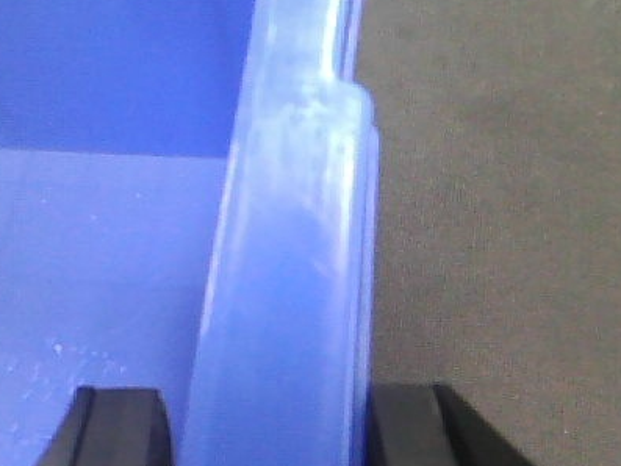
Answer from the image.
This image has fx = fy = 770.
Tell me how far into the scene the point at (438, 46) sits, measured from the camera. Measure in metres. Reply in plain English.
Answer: The point at (438, 46) has a depth from the camera of 0.60 metres.
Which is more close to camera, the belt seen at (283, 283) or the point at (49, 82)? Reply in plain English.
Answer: In this photo, of the belt seen at (283, 283) and the point at (49, 82), the one closer to the camera is the belt seen at (283, 283).
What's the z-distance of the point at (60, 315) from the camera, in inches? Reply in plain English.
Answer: In camera coordinates, the point at (60, 315) has a depth of 11 inches.
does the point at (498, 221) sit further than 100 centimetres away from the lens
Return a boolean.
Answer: false
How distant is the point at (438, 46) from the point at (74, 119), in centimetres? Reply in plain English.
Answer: The segment joining the point at (74, 119) and the point at (438, 46) has a length of 37 centimetres.
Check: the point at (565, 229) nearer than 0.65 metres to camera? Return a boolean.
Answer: true
